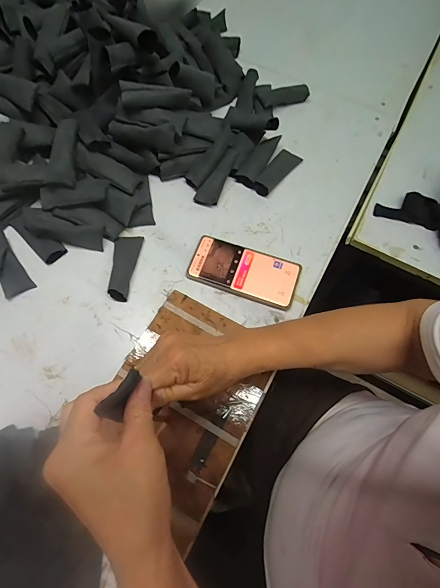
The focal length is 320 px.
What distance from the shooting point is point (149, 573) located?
0.184 meters

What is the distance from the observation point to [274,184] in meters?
0.533

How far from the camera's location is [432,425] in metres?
0.234

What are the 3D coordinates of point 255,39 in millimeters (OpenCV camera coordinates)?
(85, -607, 773)

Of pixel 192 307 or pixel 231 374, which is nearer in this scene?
pixel 231 374

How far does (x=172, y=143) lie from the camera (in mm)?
500

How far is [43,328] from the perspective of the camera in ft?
1.488

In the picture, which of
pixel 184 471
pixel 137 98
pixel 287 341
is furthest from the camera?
pixel 137 98

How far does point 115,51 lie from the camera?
0.469 metres

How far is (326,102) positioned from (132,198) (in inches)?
15.28

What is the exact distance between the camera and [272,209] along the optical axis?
1.735 feet

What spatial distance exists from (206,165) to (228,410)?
372mm

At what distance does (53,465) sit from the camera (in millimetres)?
185

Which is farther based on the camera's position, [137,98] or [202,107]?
[202,107]

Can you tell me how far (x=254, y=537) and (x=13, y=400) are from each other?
358 millimetres

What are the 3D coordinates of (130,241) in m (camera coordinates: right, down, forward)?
(-0.139, -0.081, 0.504)

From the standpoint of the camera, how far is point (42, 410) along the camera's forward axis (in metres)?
0.415

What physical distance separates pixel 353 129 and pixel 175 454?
60.8 cm

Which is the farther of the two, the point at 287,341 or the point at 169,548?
the point at 287,341

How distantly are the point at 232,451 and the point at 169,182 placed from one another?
42.7cm

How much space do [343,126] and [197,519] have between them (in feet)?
2.103

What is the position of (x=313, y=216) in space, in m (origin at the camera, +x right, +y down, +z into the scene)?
(0.154, -0.128, 0.531)

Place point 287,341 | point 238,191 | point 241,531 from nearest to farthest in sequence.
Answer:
1. point 287,341
2. point 241,531
3. point 238,191
